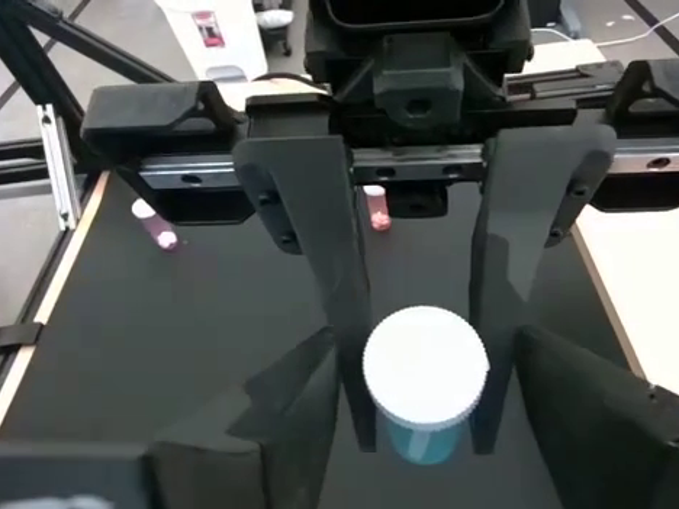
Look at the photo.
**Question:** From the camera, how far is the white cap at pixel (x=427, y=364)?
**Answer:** about 4.0in

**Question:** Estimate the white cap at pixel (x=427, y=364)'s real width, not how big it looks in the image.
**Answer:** about 1.0in

